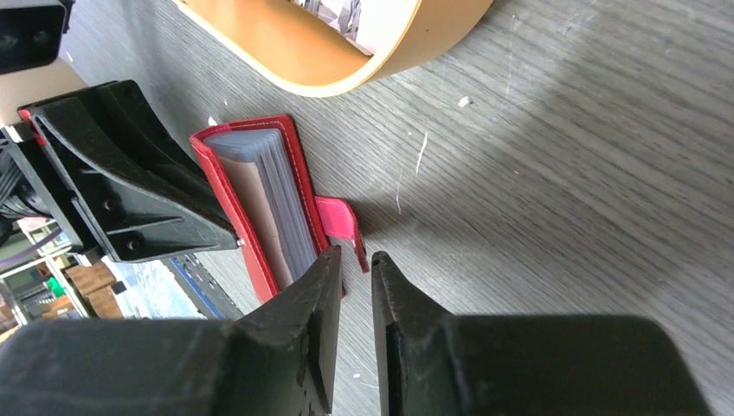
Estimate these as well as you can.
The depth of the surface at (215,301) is 0.396 m.
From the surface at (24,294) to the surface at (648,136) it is 4.897 m.
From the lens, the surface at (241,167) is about 0.167 m away.
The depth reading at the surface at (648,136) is 0.085 m.
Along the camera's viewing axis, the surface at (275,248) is 0.183 m out.
